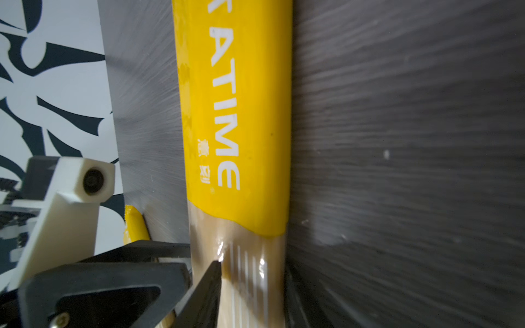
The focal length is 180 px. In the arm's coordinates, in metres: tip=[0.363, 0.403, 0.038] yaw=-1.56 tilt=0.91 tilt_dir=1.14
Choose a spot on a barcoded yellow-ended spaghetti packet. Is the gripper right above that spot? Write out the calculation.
Barcoded yellow-ended spaghetti packet: at (232, 35)
Where the gripper would land: (249, 271)
Offset right in the image ≈ -0.001 m
Offset up in the image ≈ 0.103 m
Image right, in the arm's axes = (cos(yaw), sin(yaw)) = (cos(-1.56), sin(-1.56)) = (0.011, -1.000)
Image up, in the arm's axes = (-sin(yaw), cos(yaw)) = (1.000, 0.011)
Move = offset right · image right + offset up · image up = -0.001 · (0.011, -1.000) + 0.103 · (1.000, 0.011) = (0.103, 0.002) m
Target = tip + move = (0.363, 0.403) + (0.103, 0.002) = (0.466, 0.405) m
Distance to move = √(0.103² + 0.002²) = 0.103 m
Lined up (within 0.02 m)? 0.103 ≥ 0.02, so no
